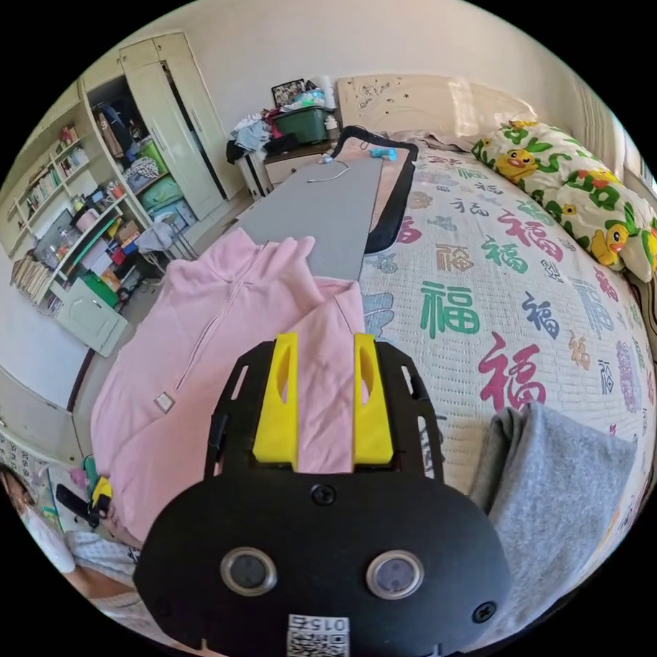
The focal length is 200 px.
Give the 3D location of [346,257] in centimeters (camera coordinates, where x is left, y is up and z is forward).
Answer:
(-3.5, 13.5, 37.9)

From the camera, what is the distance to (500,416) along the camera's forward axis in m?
0.163

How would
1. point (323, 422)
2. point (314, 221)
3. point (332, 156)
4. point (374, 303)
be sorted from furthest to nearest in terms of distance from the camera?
1. point (332, 156)
2. point (314, 221)
3. point (374, 303)
4. point (323, 422)

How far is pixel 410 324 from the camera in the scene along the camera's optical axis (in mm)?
277

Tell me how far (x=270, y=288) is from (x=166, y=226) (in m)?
1.352

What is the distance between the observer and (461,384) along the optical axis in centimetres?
21.6

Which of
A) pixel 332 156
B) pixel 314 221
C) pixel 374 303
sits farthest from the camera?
pixel 332 156

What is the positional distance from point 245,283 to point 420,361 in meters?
0.325

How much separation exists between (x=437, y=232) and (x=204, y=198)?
238.1 centimetres

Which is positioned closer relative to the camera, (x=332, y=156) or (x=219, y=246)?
(x=219, y=246)

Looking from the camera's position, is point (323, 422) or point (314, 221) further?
point (314, 221)

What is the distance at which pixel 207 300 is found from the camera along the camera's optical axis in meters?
0.366

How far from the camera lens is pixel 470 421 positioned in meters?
0.190

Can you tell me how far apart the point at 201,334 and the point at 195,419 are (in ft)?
0.497

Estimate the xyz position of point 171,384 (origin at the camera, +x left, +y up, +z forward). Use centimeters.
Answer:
(25.9, -9.0, 27.0)

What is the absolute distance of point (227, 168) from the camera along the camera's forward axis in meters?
1.747

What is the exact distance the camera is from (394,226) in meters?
0.418

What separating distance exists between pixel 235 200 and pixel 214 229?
560 millimetres

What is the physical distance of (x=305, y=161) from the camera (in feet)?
4.046

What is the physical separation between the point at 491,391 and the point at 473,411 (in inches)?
1.52

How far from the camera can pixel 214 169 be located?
1637 millimetres

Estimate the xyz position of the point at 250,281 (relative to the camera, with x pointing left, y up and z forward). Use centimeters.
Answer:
(14.7, 8.9, 36.3)
